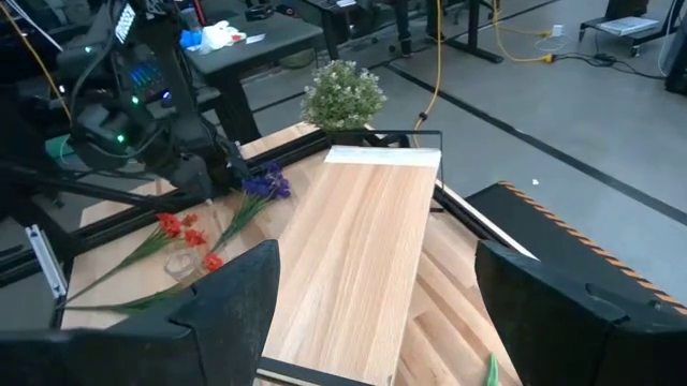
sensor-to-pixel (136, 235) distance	77 cm
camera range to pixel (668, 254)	143 cm
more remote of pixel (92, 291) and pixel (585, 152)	pixel (585, 152)
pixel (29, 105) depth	281 cm
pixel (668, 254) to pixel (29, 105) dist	430 cm
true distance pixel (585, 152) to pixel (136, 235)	221 cm
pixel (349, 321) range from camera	37 cm
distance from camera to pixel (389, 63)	334 cm
